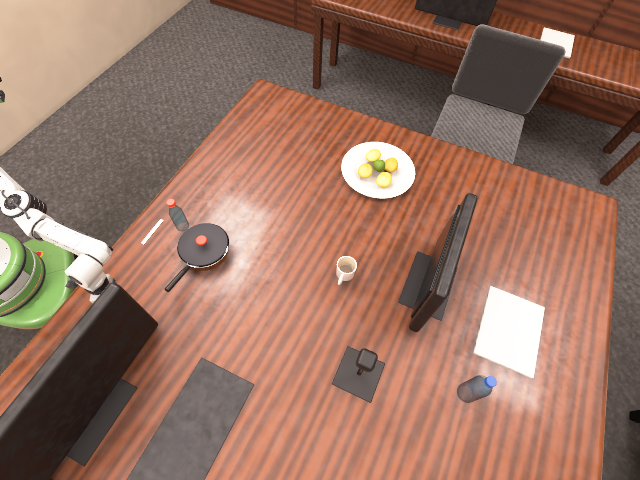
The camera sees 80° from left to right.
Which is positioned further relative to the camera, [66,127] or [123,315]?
[66,127]

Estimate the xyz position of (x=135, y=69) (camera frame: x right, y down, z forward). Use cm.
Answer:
(-163.4, -151.0, 337.3)

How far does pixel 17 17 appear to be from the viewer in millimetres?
2571

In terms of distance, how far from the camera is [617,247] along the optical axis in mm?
2592

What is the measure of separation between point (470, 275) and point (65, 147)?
2982 millimetres

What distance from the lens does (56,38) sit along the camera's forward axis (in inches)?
112.59

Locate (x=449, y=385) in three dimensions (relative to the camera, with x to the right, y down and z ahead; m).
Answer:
(0.464, 0.521, 1.364)

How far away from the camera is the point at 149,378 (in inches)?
52.80

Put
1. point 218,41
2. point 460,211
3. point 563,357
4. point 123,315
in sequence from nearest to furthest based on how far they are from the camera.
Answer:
point 123,315
point 460,211
point 563,357
point 218,41

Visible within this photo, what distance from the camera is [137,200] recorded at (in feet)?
8.703

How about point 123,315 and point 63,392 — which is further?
point 123,315

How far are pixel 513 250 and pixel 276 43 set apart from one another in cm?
303.6

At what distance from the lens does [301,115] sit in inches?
80.73

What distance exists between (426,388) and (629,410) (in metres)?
1.525

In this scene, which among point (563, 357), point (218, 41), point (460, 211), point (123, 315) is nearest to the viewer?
point (123, 315)

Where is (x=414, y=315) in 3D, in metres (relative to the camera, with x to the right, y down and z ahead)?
(0.349, 0.279, 1.408)

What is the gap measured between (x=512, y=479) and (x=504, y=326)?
50.8 cm

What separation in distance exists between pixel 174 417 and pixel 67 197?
2067 mm

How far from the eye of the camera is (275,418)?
129.0 cm

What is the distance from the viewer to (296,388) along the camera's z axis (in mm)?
1341

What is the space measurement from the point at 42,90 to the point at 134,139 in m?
0.779

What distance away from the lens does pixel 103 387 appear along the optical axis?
4.097 feet

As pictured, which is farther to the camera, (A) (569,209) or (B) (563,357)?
(A) (569,209)
